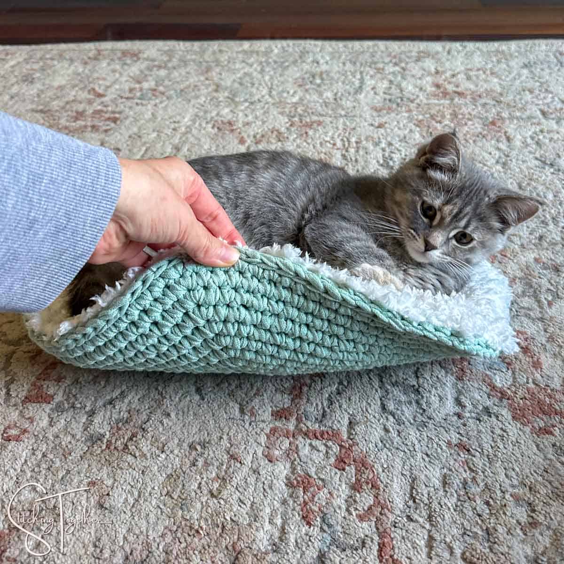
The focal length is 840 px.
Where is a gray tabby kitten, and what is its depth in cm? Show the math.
Location: (362, 214)
Opposite edges: (78, 274), (538, 207)
Size in pixels = √((538 - 78)² + (274 - 207)²) = 465 px
Physical size ≈ 44.0 cm
Distance = focal length × physical size / size in pixels = 840 × 44.0 / 465 = 79.5 cm
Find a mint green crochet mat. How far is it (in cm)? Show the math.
Location: (248, 325)
Opposite edges: (28, 325), (495, 349)
Size in pixels = √((495 - 28)² + (349 - 325)²) = 468 px
Physical size ≈ 36.5 cm
Distance = focal length × physical size / size in pixels = 840 × 36.5 / 468 = 65.5 cm
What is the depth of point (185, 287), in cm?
63.5
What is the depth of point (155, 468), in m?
0.658
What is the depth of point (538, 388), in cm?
72.2
